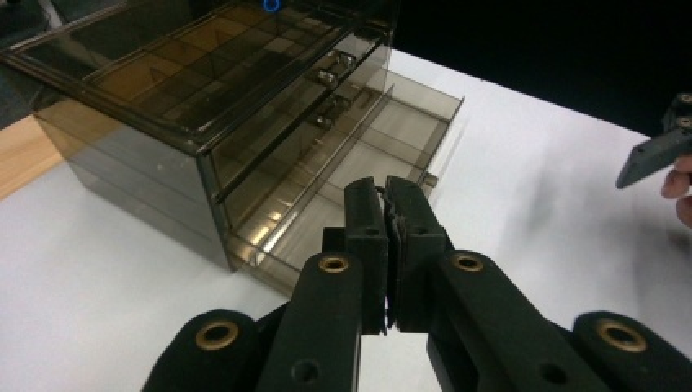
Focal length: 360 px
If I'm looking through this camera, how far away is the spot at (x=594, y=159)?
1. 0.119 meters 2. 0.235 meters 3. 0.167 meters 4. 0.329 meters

4

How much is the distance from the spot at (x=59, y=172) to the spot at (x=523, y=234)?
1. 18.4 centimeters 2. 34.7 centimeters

2

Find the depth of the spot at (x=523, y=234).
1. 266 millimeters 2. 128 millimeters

1

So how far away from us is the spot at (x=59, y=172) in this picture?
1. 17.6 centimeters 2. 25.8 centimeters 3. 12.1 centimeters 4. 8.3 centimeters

2

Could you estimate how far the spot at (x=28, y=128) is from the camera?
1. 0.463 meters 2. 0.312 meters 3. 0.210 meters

2

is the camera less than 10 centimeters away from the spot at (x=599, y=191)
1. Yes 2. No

2

